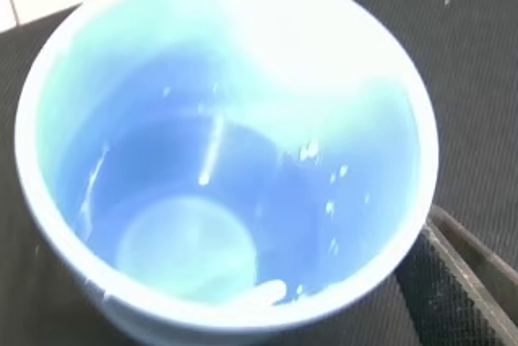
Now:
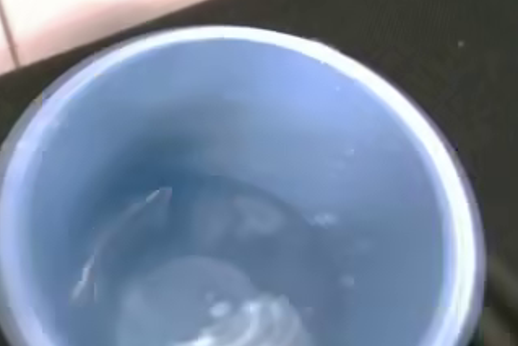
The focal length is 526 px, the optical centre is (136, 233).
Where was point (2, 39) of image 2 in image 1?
[6, 2]
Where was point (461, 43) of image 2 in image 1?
[449, 0]
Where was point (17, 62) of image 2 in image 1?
[17, 21]
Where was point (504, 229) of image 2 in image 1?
[482, 177]
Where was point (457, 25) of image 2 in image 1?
out of view
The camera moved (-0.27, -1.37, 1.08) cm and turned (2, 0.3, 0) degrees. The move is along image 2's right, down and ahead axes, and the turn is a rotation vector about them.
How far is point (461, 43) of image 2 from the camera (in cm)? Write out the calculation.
Match in image 1: (449, 0)
Lens distortion: small
Corrected for the turn = (449, 0) rotated by (-2, -0.3, 0) degrees = (441, 22)
Shift in y = 22 − 43 = -21 px
Pixels from centre = 22 − 233 = -211 px
Depth = (focal length × move down − pixels from centre × move ahead) ÷ shift = (526 × (-1.37) − (-211) × 1.08) ÷ (-21) = (-720.62 − (-227.88)) ÷ (-21) = -492.74 ÷ (-21) = 23.5 cm
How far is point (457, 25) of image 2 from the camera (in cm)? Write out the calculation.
Match in image 1: out of view, so can't triangulate
Depth ≈ 23.0 cm
